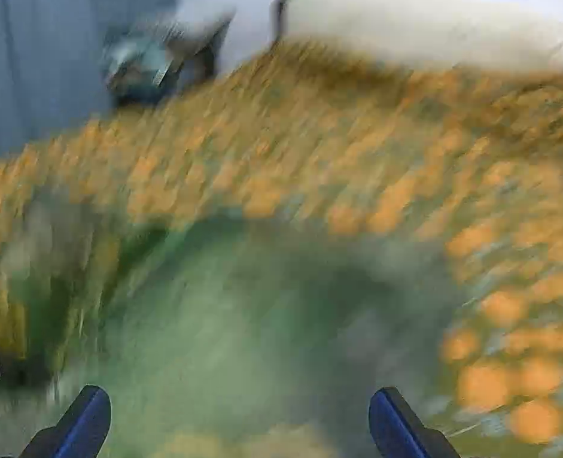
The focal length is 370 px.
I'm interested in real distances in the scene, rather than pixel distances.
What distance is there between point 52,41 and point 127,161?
1.303 m

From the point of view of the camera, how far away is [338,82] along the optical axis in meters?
1.205

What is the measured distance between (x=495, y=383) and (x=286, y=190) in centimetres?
39.9

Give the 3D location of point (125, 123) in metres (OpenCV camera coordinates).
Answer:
(-0.475, -0.348, 1.051)

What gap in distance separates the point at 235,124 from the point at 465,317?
77.2cm

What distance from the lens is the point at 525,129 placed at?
3.038ft

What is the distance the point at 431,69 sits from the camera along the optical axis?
119.4cm

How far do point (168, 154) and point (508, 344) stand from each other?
0.694 m

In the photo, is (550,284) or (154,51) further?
(154,51)

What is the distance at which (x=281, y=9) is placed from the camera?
1.614 metres

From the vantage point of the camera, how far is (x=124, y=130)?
3.177ft

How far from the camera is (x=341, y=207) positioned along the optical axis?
51.6cm

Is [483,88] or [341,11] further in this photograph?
[341,11]

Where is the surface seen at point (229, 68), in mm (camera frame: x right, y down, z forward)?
(-285, -981, 2067)

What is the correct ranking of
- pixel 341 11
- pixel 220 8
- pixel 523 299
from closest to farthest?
pixel 523 299 < pixel 341 11 < pixel 220 8

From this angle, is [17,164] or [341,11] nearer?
[17,164]

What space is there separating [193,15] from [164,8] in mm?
265

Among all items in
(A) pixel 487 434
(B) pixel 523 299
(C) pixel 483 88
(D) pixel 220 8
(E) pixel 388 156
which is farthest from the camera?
(D) pixel 220 8

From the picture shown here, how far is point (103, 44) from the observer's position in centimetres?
163.1

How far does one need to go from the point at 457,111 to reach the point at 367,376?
100.0 cm

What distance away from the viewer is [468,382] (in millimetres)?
242

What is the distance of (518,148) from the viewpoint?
856 mm

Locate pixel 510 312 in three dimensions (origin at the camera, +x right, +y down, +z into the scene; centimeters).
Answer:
(24.1, 7.4, 32.1)
